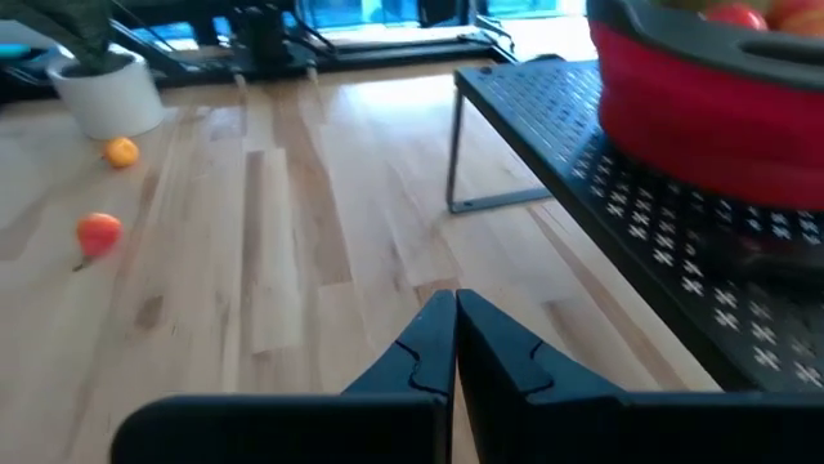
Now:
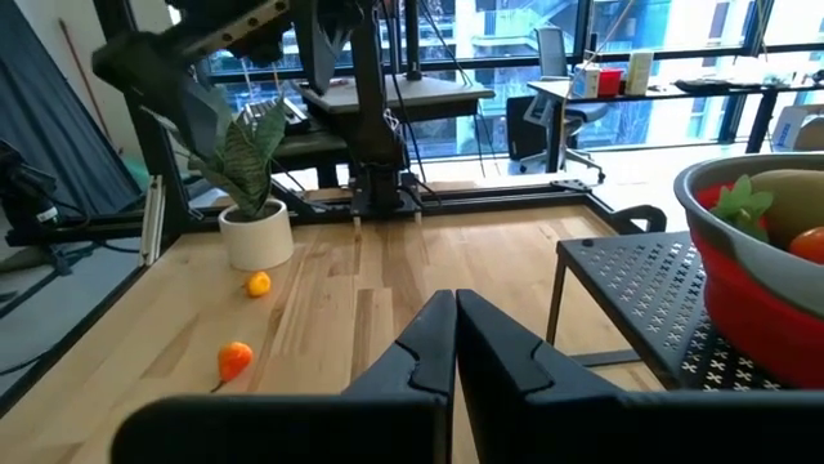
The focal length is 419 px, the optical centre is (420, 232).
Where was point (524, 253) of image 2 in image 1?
[427, 107]
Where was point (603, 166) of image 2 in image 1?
[513, 34]
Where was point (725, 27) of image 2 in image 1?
out of view
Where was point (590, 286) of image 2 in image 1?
[486, 111]
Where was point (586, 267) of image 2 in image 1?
[484, 93]
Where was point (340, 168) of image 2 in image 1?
[219, 22]
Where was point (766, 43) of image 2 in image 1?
out of view
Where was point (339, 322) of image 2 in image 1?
[226, 187]
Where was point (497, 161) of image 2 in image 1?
[405, 28]
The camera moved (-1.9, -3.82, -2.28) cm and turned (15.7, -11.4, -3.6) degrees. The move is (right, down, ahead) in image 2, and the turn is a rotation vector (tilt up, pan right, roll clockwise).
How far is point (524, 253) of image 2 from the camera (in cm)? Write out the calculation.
Match in image 1: (427, 107)
Lens distortion: small
Corrected for the turn = (427, 107) rotated by (-15.7, 11.4, 3.6) degrees = (514, 227)
Disparity in y = 227 − 253 = -26 px
Pixels from centre = 227 − 232 = -5 px
Depth = (focal length × move down − pixels from centre × move ahead) / disparity = (419 × (-3.82) − (-5) × (-2.28)) / (-26) = (-1600.58 − 11.4) / (-26) = -1611.98 / (-26) = 62.0 cm
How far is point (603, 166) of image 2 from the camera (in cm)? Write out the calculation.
Match in image 1: (513, 34)
Lens distortion: small
Corrected for the turn = (513, 34) rotated by (-15.7, 11.4, 3.6) degrees = (603, 162)
Disparity in y = 162 − 166 = -4 px, too small to triangulate
Depth ≈ 346.6 cm
